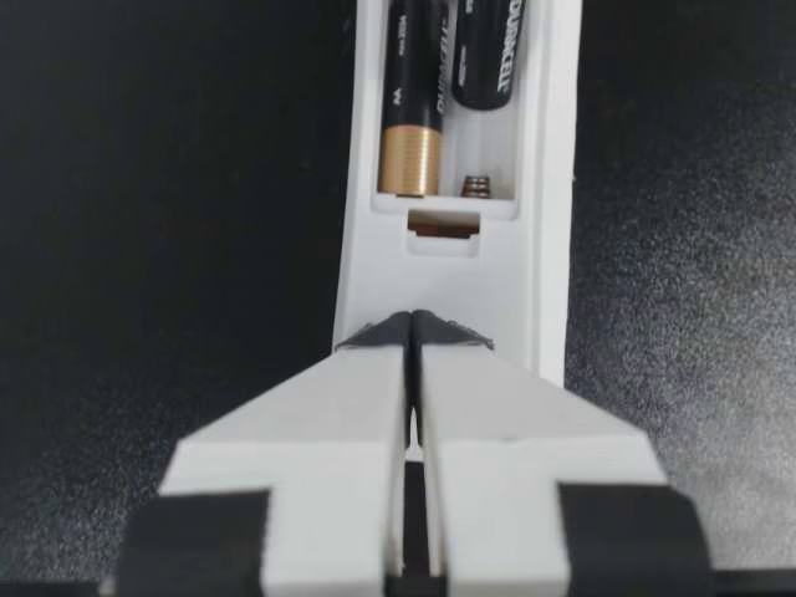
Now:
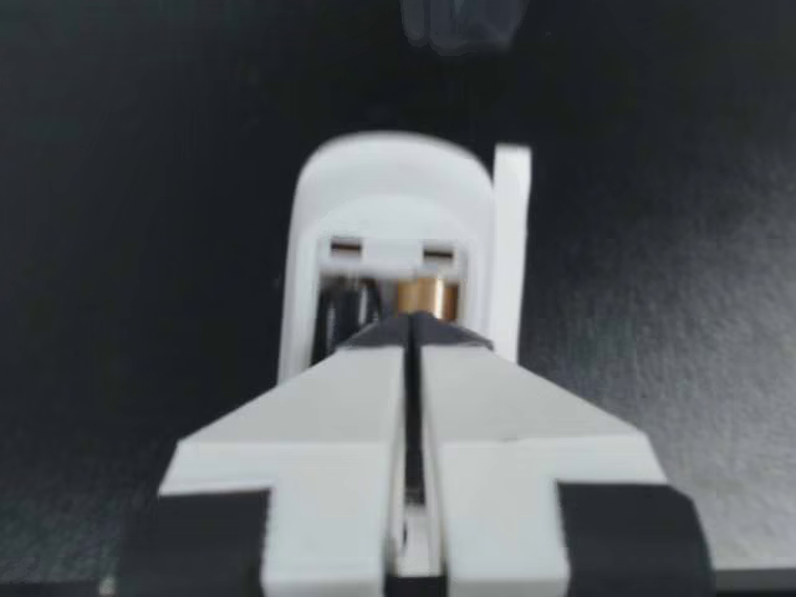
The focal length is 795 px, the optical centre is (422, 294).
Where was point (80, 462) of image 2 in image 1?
[163, 167]
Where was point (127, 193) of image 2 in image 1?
out of view
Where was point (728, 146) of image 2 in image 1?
out of view
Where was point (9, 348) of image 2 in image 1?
[92, 65]
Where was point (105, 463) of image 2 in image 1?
[187, 168]
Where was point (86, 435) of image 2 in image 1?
[168, 143]
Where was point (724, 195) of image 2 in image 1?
out of view
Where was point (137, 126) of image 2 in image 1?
out of view
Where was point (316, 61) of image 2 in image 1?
out of view
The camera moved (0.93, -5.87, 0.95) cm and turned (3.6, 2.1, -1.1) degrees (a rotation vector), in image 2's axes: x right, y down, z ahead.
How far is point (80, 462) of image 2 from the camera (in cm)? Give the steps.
Same point in image 1: (163, 167)
Lens distortion: small
Corrected for the turn = (163, 167) rotated by (-3.6, -2.1, 1.1) degrees = (135, 211)
Shift in y = 211 − 462 = -251 px
Pixels from centre = 211 − 294 = -83 px
Depth = (focal length × move down − pixels from centre × move ahead) ÷ shift = (795 × (-5.87) − (-83) × 0.95) ÷ (-251) = (-4666.65 − (-78.85)) ÷ (-251) = -4587.8 ÷ (-251) = 18.3 cm
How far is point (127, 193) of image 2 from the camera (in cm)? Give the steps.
Same point in image 1: out of view, so can't triangulate
Estimated depth ≈ 19.1 cm
